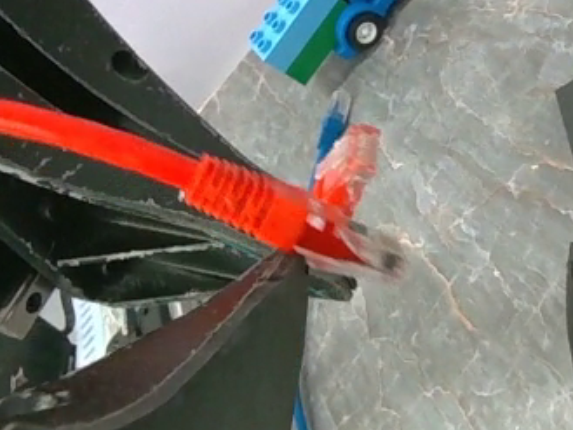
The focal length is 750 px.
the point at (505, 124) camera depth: 40.0 cm
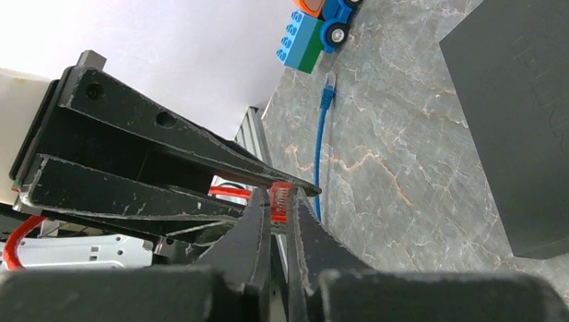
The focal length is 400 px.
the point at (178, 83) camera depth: 67.9 cm
